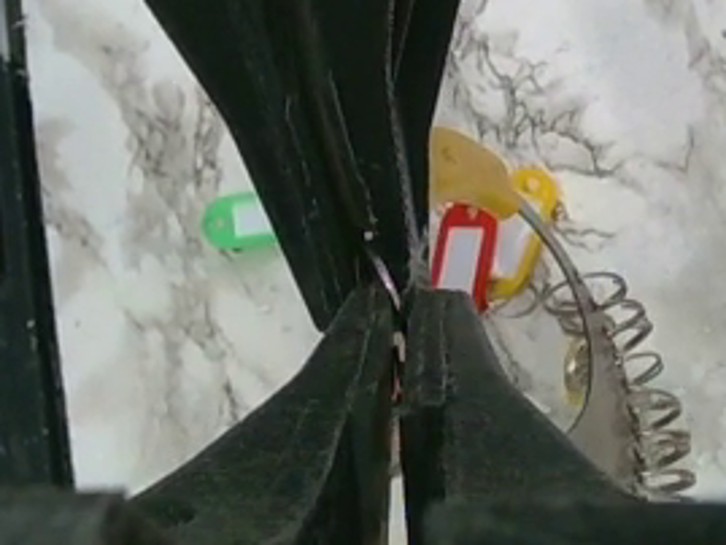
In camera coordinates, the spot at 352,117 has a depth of 6 inches.
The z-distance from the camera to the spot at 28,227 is 18 inches.
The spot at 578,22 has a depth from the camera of 16 inches.
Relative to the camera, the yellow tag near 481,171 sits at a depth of 15 inches.
